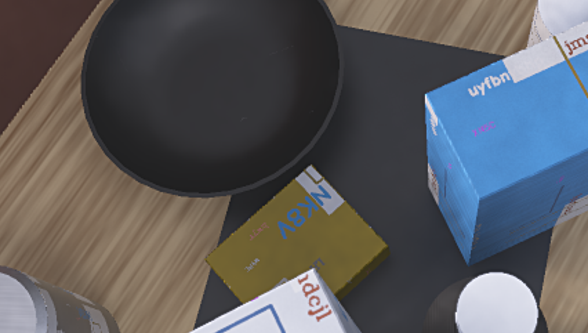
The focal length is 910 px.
[INFO] the box at (300,242) → the bowl at (211,73) length: 14.3 centimeters.
[INFO] front-most of the spot at (44,292), the bowl at (211,73): The spot at (44,292).
[INFO] depth diff the spot at (572,195) - the spot at (427,330): 7.7 centimeters.
